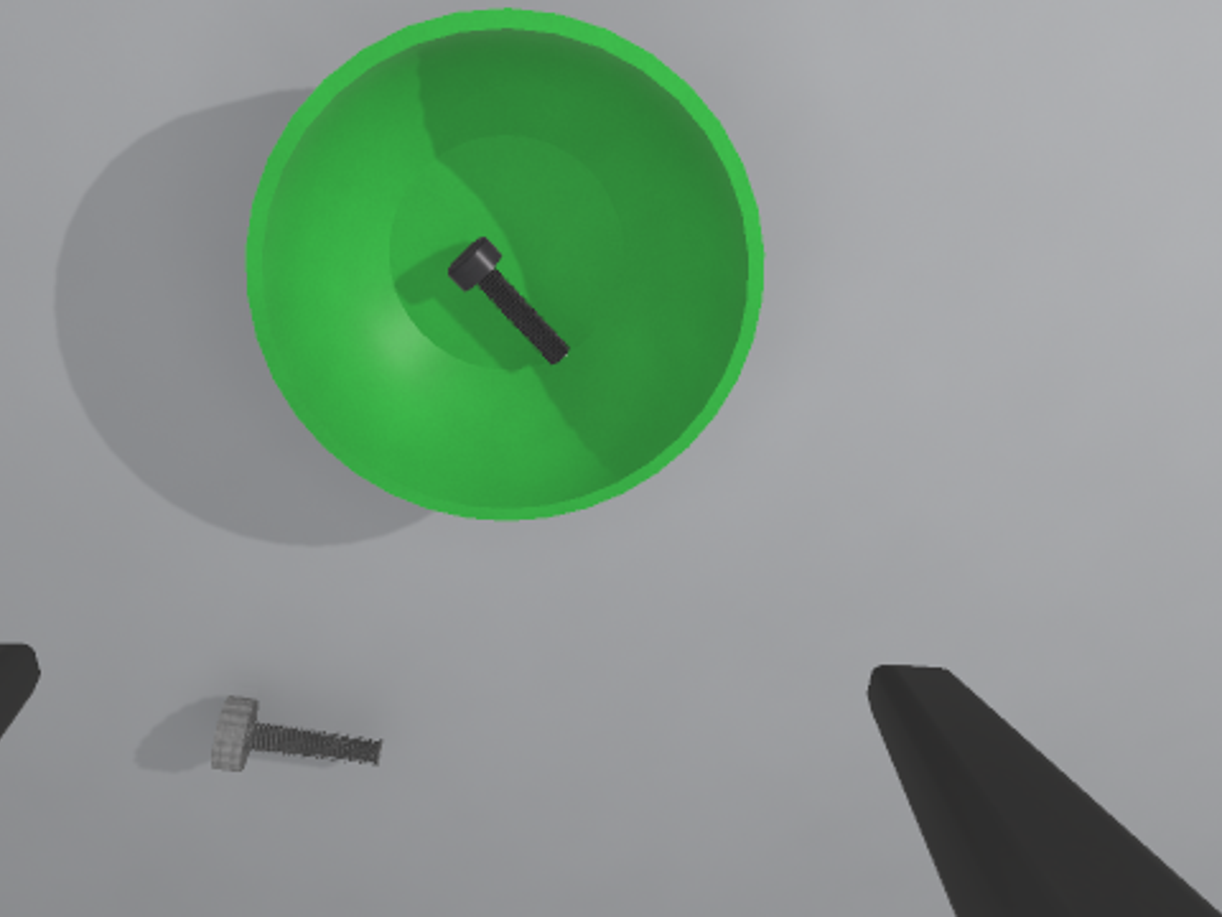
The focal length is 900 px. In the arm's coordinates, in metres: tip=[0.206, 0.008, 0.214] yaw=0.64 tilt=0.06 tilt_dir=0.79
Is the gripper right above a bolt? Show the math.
Bolt: pixel (505, 296)
Spot straight below the gripper: (477, 335)
Error right in the picture ≈ 0.006 m
Error up in the picture ≈ 0.012 m
Picture right, in the arm's axes = (cos(yaw), sin(yaw)) = (cos(0.64), sin(0.64)) = (0.802, 0.597)
Picture up, in the arm's axes = (-sin(yaw), cos(yaw)) = (-0.597, 0.802)
Move = error right × picture right + error up × picture up = 0.006 × (0.802, 0.597) + 0.012 × (-0.597, 0.802) = (-0.002, 0.013) m
New position = tip + move = (0.206, 0.008) + (-0.002, 0.013) = (0.204, 0.021) m
Length of the move = √((-0.002)² + 0.013²) = 0.013 m
Lined up (within 0.02 m)? 0.013 < 0.02, so yes
